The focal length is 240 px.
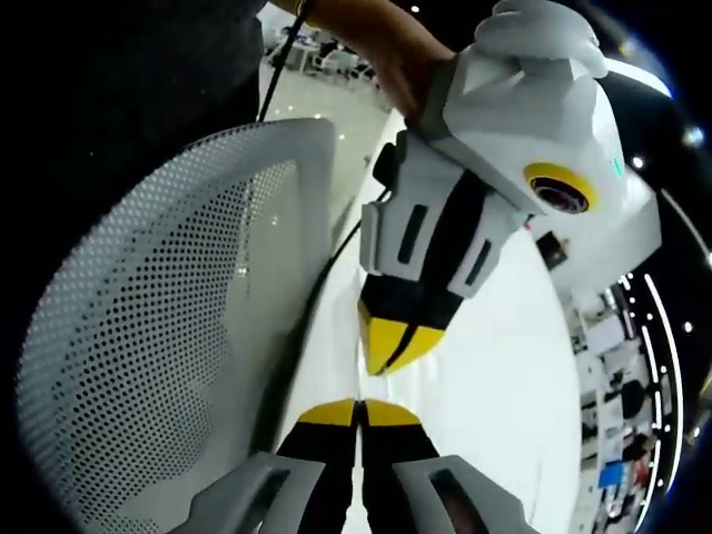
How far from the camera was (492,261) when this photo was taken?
0.370 ft

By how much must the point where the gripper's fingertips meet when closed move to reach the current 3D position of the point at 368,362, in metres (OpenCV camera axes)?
(-0.005, -0.011, 0.000)

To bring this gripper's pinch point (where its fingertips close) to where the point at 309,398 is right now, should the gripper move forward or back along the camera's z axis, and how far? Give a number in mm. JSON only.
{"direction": "forward", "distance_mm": 64}

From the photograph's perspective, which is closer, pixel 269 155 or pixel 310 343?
pixel 269 155

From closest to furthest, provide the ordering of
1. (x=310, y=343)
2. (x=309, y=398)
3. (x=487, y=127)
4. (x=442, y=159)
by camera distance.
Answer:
1. (x=487, y=127)
2. (x=442, y=159)
3. (x=309, y=398)
4. (x=310, y=343)

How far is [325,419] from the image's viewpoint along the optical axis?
79mm

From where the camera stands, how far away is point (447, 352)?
30.8cm

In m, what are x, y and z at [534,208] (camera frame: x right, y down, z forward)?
(0.082, -0.035, 0.082)

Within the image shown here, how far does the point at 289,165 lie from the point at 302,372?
0.18 meters

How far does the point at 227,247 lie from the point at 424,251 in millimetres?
123

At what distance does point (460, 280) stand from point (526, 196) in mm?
56

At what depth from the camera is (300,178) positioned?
18.2 cm

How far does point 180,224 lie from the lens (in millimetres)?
99

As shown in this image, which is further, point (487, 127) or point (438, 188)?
point (438, 188)

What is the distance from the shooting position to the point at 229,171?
0.11m

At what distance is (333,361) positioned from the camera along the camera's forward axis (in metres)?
0.22

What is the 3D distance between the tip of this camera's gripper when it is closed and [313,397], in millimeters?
96

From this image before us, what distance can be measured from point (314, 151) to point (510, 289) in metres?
0.60

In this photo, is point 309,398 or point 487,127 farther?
point 309,398

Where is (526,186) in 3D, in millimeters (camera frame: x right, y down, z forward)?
(66, -38, 68)

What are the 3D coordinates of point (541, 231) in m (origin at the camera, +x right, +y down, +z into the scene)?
(2.078, -0.583, 2.015)

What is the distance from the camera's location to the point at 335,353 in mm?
228

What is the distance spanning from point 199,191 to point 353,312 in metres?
0.20

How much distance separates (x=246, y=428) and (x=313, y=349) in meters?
0.10

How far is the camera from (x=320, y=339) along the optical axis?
0.23 metres

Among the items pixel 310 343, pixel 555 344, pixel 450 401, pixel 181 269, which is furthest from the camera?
pixel 555 344

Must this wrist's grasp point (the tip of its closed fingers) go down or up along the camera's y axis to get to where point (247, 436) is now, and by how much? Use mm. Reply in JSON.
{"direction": "down", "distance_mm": 73}
